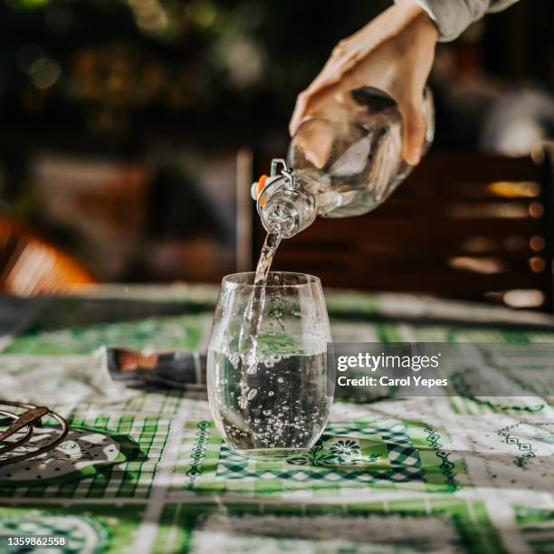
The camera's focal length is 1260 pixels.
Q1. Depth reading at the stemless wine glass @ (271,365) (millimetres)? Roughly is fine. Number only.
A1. 794

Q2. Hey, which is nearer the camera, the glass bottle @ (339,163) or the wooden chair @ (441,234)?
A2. glass bottle

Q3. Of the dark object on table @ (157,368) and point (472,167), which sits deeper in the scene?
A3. point (472,167)

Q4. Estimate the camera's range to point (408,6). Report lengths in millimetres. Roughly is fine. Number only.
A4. 960

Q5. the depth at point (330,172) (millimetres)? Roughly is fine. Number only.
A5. 973

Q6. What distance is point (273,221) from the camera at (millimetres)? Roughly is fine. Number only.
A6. 866

